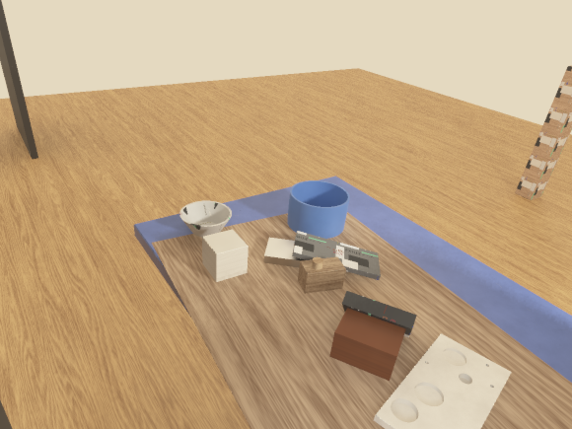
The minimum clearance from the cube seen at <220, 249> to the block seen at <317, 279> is 85 millimetres.
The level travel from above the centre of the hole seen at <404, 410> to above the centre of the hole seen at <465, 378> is 105 millimetres.
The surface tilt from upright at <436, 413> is 90°.
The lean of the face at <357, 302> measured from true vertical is 50°.
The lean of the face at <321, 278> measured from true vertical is 0°.
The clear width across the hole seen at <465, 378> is 17 millimetres.
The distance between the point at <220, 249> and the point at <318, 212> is 214 millimetres.
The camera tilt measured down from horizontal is 30°.
